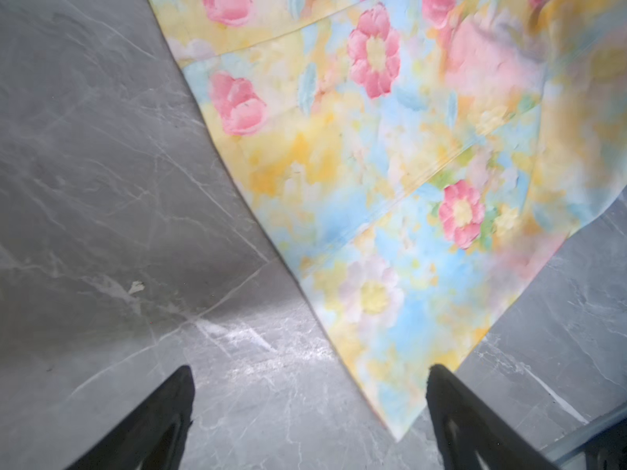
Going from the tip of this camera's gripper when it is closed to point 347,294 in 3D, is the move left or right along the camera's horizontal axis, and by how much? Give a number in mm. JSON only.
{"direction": "right", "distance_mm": 24}

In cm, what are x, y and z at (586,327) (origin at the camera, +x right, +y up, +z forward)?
(26.7, -8.4, 25.9)

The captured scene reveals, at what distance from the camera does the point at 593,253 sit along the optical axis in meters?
0.260

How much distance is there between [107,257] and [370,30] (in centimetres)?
20.6

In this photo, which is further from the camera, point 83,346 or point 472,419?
point 83,346

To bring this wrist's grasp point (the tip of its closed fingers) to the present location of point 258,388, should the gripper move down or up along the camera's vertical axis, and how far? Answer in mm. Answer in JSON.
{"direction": "down", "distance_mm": 39}

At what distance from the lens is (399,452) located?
0.644ft

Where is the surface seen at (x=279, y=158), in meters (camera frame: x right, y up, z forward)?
(-0.021, 0.044, 0.161)

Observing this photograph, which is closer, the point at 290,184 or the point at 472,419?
the point at 472,419

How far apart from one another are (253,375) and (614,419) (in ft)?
1.239

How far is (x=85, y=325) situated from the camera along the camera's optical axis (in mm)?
136

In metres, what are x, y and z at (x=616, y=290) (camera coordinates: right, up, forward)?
(0.312, -0.053, 0.273)

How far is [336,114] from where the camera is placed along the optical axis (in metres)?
0.170

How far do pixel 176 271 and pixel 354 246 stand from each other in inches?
4.32

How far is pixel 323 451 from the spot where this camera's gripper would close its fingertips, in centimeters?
11.9

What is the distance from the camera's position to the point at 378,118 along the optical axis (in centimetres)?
17.9

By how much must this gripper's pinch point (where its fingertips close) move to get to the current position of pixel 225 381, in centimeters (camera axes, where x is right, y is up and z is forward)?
(-5.1, -3.2, 6.3)

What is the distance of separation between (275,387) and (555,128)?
305 millimetres

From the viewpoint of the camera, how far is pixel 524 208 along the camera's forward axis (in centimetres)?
22.7

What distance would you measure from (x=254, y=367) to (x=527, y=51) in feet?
1.024

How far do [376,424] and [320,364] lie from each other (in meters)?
0.063

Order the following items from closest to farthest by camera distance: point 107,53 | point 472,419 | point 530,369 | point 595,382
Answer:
point 472,419 → point 107,53 → point 530,369 → point 595,382

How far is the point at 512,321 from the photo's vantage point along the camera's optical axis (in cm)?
22.8

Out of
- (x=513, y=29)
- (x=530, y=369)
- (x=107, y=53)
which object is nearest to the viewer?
(x=107, y=53)

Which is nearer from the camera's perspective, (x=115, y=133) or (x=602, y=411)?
(x=115, y=133)

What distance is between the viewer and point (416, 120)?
188 mm

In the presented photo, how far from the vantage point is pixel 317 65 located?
0.542 feet
